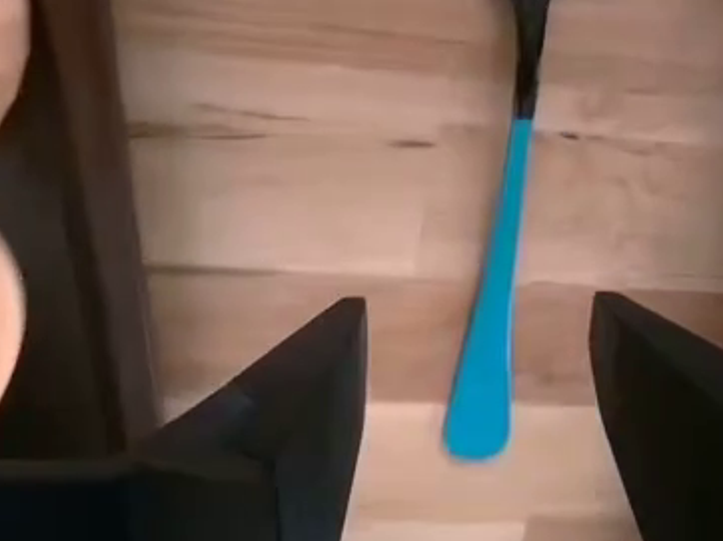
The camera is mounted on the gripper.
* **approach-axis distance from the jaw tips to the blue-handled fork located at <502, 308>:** 6 centimeters
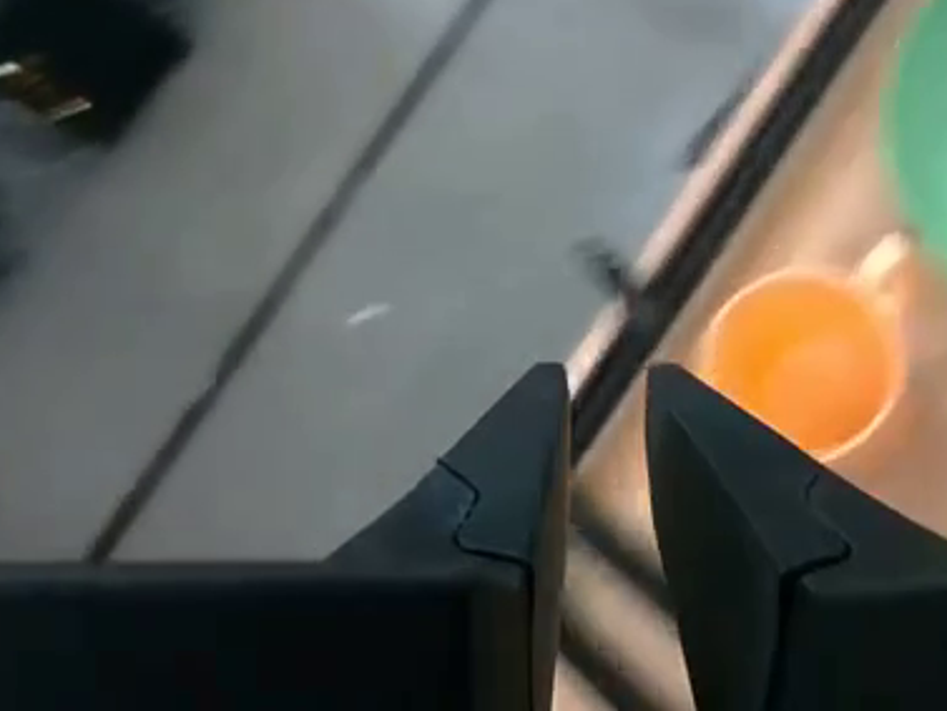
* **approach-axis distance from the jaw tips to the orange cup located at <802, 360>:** 29 centimeters
